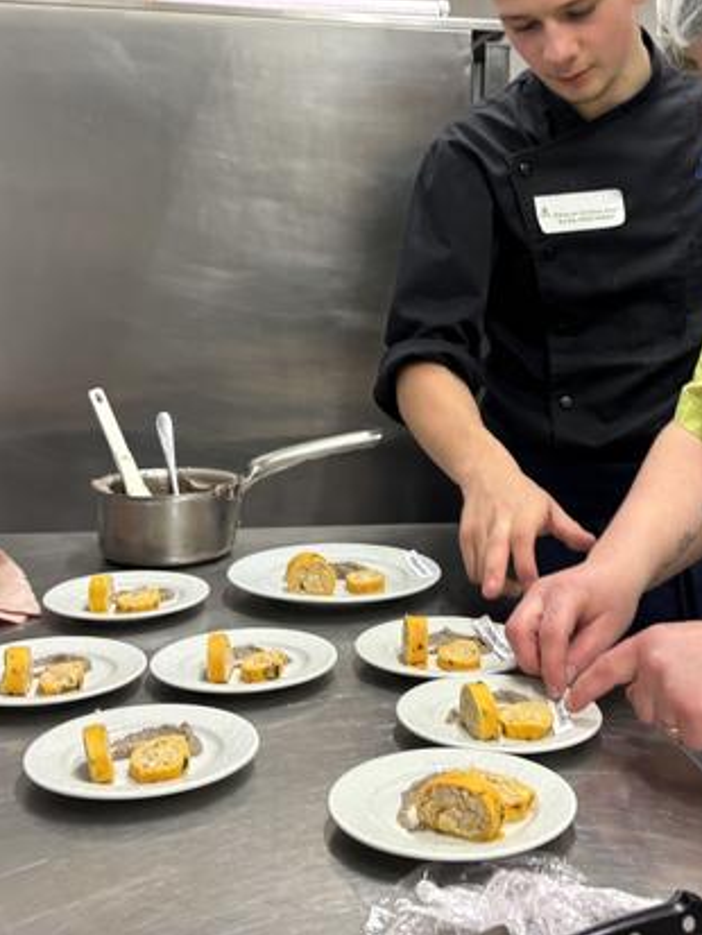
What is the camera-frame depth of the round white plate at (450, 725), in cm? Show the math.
Edge pixels: (396, 701), (603, 724)
Physical size parallel to the image plane ≈ 16.8 cm
Apparent size = √((603 - 396)² + (724 - 701)²) = 208 px
Focal length ≈ 1270 px
Depth = focal length × physical size / apparent size = 1270 × 16.8 / 208 = 102.6 cm
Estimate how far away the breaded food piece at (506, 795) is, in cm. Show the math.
Edge pixels: (490, 774), (517, 821)
Physical size parallel to the image plane ≈ 3.7 cm
Apparent size = √((517 - 490)² + (821 - 774)²) = 54 px
Depth = focal length × physical size / apparent size = 1270 × 3.7 / 54 = 87.0 cm
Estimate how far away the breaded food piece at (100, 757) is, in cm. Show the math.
Edge pixels: (94, 722), (101, 785)
Physical size parallel to the image plane ≈ 4.5 cm
Apparent size = √((101 - 94)² + (785 - 722)²) = 63 px
Depth = focal length × physical size / apparent size = 1270 × 4.5 / 63 = 90.7 cm
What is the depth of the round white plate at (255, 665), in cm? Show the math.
Edge pixels: (149, 664), (338, 657)
Physical size parallel to the image plane ≈ 17.1 cm
Apparent size = √((338 - 149)² + (664 - 657)²) = 189 px
Depth = focal length × physical size / apparent size = 1270 × 17.1 / 189 = 114.9 cm
